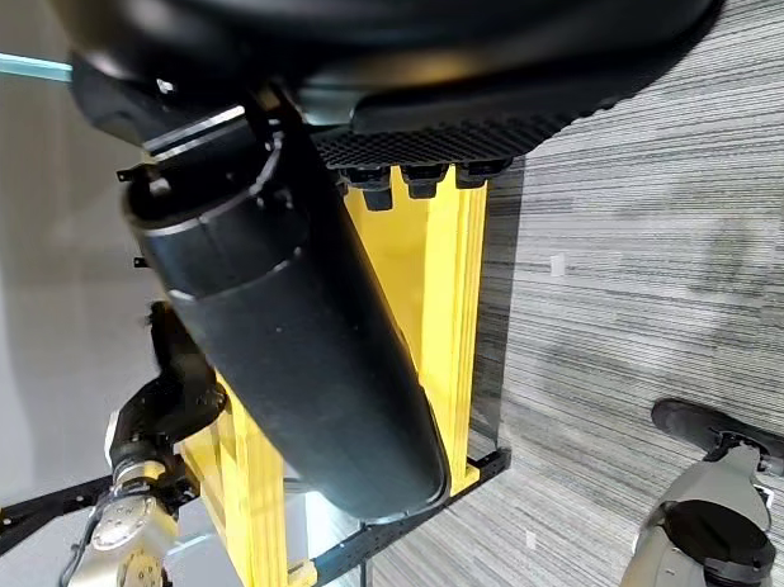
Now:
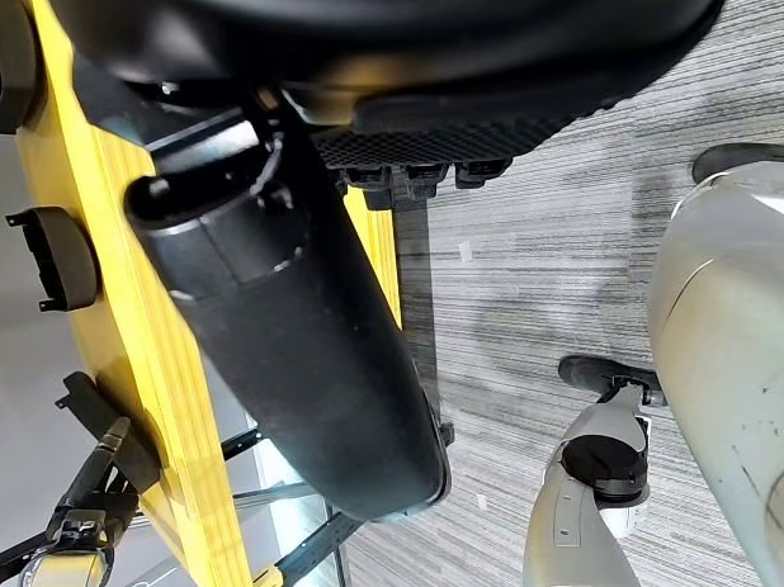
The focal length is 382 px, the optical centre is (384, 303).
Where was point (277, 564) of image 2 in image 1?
[313, 560]
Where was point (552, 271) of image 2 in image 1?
[662, 300]
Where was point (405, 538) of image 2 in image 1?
[436, 557]
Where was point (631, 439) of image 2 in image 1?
[753, 514]
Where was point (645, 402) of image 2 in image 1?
[759, 469]
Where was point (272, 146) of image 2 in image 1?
on the gripper
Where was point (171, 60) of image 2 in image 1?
on the gripper
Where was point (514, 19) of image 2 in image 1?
on the gripper
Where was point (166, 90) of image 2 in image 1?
on the gripper
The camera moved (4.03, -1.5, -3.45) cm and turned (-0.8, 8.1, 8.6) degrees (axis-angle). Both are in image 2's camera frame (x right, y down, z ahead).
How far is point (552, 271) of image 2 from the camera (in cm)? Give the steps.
Same point in image 1: (662, 300)
Lens distortion: small
Without the rotation = (662, 300) rotated by (0.8, -8.1, -8.6) degrees = (583, 261)
Shift in x = 583 - 552 = 31 px
Pixels from centre = 583 - 384 = 199 px
Depth = (focal length · move right - pixels from centre · move ahead) / shift = (382 · 4.03 - 199 · (-3.45)) / 31 = (1539.46 - (-686.55)) / 31 = 2226.01 / 31 = 71.8 cm
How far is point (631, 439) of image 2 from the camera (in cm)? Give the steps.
Same point in image 1: (753, 514)
Lens distortion: too large to triangulate
Estimated depth ≈ 45.1 cm
